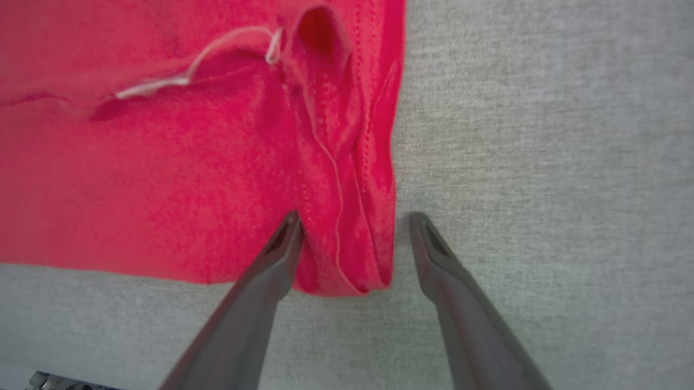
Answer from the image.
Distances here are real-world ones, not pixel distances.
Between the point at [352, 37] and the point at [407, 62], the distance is 19 mm.
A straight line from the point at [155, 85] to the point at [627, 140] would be 160 mm long.
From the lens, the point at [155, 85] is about 94 mm away.
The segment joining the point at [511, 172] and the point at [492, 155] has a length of 8 mm.
